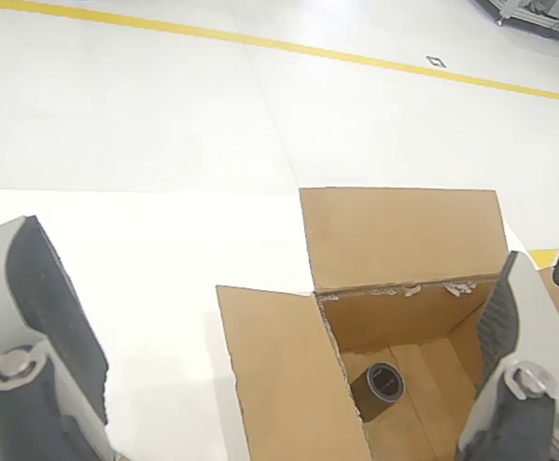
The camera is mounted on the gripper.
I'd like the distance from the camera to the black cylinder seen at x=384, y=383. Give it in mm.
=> I'd say 539 mm.
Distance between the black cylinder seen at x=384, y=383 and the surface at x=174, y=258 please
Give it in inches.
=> Roughly 13.0 in in a straight line.
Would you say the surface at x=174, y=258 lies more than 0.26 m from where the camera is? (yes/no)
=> Yes
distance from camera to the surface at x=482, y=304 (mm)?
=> The camera is 613 mm from the surface at x=482, y=304.
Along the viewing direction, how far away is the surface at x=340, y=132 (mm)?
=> The depth is 2100 mm.
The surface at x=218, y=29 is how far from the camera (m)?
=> Maybe 2.347 m.
